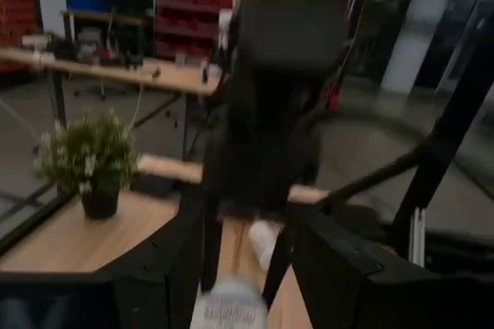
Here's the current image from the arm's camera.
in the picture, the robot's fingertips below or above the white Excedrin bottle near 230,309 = above
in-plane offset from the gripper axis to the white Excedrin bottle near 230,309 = 5 mm to the left / 110 mm down
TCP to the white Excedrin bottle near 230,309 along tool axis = 65 mm
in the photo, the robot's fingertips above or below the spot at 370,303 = above
